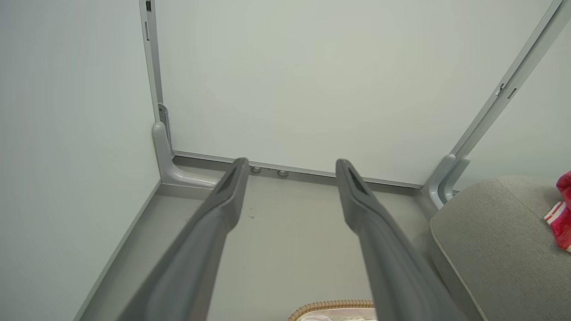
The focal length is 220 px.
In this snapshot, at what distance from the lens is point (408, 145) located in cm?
72.1

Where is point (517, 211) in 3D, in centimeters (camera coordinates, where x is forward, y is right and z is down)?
(41.8, 47.2, 11.9)

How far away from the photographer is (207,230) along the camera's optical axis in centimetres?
7.0

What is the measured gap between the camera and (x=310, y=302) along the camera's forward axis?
1.618ft

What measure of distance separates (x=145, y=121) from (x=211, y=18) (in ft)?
0.910

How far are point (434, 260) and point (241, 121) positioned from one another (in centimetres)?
67.3

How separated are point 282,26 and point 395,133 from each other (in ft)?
1.535

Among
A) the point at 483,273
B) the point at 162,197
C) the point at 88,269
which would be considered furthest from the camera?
the point at 162,197

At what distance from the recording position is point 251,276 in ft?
1.686

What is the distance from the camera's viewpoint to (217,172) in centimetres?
76.6

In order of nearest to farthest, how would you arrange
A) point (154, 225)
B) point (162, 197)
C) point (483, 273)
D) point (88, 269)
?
point (88, 269) < point (483, 273) < point (154, 225) < point (162, 197)

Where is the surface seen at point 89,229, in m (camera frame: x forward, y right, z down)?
(0.337, -0.320, 0.125)

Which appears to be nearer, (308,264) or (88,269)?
(88,269)

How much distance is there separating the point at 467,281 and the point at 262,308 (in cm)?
46.6

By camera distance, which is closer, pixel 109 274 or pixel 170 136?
pixel 109 274

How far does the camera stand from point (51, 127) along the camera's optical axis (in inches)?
9.53

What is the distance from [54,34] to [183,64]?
33.5 cm

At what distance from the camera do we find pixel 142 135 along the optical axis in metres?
0.457

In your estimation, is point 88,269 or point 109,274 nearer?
point 88,269

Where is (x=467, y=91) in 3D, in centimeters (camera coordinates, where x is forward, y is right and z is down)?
(62.1, 53.4, -18.2)

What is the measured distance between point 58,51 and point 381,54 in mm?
616

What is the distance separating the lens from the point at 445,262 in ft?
1.759

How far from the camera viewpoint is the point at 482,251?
447 millimetres
